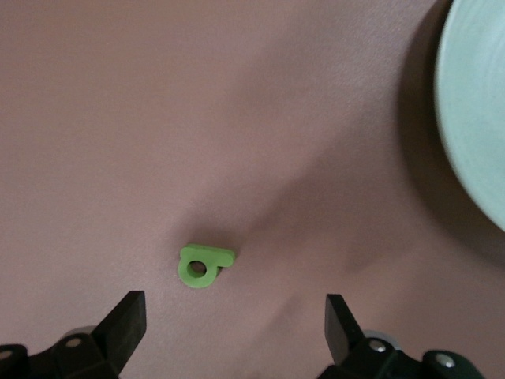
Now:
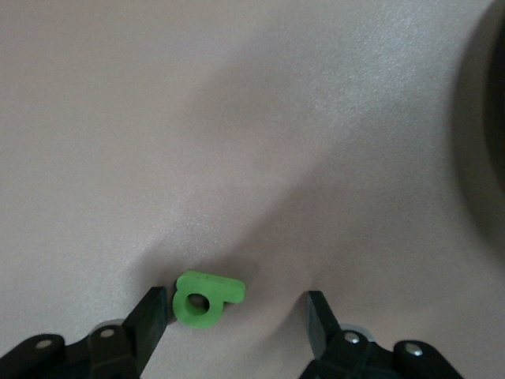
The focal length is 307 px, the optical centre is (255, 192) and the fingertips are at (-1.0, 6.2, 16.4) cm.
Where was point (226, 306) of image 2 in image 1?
[220, 269]
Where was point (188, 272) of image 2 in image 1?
[189, 244]
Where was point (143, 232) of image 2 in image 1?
[153, 214]
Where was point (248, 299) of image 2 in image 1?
[238, 264]
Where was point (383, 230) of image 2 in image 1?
[356, 213]
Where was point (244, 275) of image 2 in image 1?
[234, 246]
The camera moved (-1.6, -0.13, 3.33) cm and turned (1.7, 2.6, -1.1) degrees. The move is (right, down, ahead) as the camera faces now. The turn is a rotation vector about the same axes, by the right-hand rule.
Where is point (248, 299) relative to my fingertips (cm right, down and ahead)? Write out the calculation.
Match in image 1: (238, 264)
Lens distortion: small
Corrected for the turn = (238, 264) rotated by (-1.7, -2.6, 1.1) degrees = (222, 273)
Shift in x = 222 - 248 = -26 px
Pixels from centre = 222 - 255 = -33 px
Depth = (focal length * move right - pixels from centre * move ahead) / shift = (307 * (-1.6) - (-33) * 3.33) / (-26) = (-491.2 - (-109.89)) / (-26) = -381.31 / (-26) = 14.7 cm
Right of the camera = (x - centre x) * depth / focal length = (248 - 255) * 14.7 / 307 = -0.3 cm
Down from the camera = (y - centre y) * depth / focal length = (299 - 192) * 14.7 / 307 = 5.1 cm
Offset = (right, down, depth) - fingertips = (-0.3, 5.1, 14.7) - (-1.0, 6.2, 16.4) = (0.7, -1.1, -1.7) cm
Would the fingertips close on that exact spot? maybe
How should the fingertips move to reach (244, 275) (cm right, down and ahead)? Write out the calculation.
Match in image 1: (234, 246)
Lens distortion: small
Corrected for the turn = (234, 246) rotated by (-1.7, -2.6, 1.1) degrees = (219, 255)
Shift in x = 219 - 244 = -25 px
Pixels from centre = 219 - 255 = -36 px
Depth = (focal length * move right - pixels from centre * move ahead) / shift = (307 * (-1.6) - (-36) * 3.33) / (-25) = (-491.2 - (-119.88)) / (-25) = -371.32 / (-25) = 14.9 cm
Right of the camera = (x - centre x) * depth / focal length = (244 - 255) * 14.9 / 307 = -0.5 cm
Down from the camera = (y - centre y) * depth / focal length = (275 - 192) * 14.9 / 307 = 4.0 cm
Offset = (right, down, depth) - fingertips = (-0.5, 4.0, 14.9) - (-1.0, 6.2, 16.4) = (0.5, -2.2, -1.5) cm
Would the fingertips close on that exact spot? no
